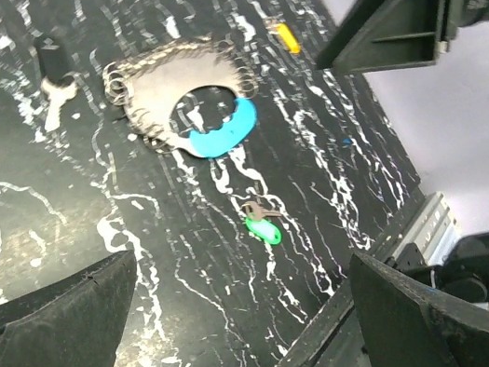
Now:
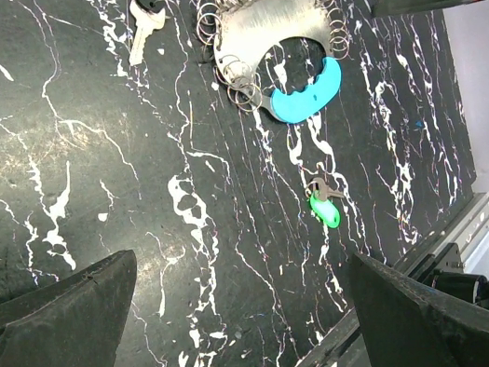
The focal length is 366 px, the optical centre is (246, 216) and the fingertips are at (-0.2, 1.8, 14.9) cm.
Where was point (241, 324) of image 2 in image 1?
[194, 347]
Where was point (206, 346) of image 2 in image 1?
out of view
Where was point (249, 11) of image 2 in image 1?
[154, 73]
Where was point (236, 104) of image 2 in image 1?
[154, 149]
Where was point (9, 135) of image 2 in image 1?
out of view
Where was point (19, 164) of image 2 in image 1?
out of view
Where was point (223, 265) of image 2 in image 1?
[165, 292]
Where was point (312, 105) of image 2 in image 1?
[230, 139]
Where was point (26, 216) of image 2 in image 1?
out of view
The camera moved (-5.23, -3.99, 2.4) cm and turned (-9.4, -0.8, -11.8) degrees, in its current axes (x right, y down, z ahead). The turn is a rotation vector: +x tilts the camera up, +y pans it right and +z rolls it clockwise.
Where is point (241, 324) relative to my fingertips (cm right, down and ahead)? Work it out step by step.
Match in image 1: (194, 347)
Lens distortion: small
With the camera's turn undone = (194, 347) rotated by (9.4, 0.8, 11.8) degrees = (183, 271)
Parallax in x = 183 - 241 = -58 px
Pixels from centre = 183 - 246 = -63 px
Depth = (focal length * move right - pixels from centre * move ahead) / parallax = (366 * (-5.23) - (-63) * 2.4) / (-58) = (-1914.18 - (-151.2)) / (-58) = -1762.98 / (-58) = 30.4 cm
Right of the camera = (x - centre x) * depth / focal length = (241 - 246) * 30.4 / 366 = -0.4 cm
Down from the camera = (y - centre y) * depth / focal length = (324 - 216) * 30.4 / 366 = 9.0 cm
Offset = (right, down, depth) - fingertips = (-0.4, 9.0, 30.4) - (-0.2, 1.8, 14.9) = (-0.2, 7.2, 15.5) cm
Would the fingertips close on that exact spot? no
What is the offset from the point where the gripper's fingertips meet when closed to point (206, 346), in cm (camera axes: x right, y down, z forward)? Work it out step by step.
Match in image 1: out of view, so can't triangulate
Depth by eye ~ 27.6 cm
Right of the camera = (x - centre x) * depth / focal length = (206 - 246) * 27.6 / 366 = -3.0 cm
Down from the camera = (y - centre y) * depth / focal length = (346 - 216) * 27.6 / 366 = 9.8 cm
Offset = (right, down, depth) - fingertips = (-3.0, 9.8, 27.6) - (-0.2, 1.8, 14.9) = (-2.8, 8.0, 12.7) cm
Would the fingertips close on that exact spot? no
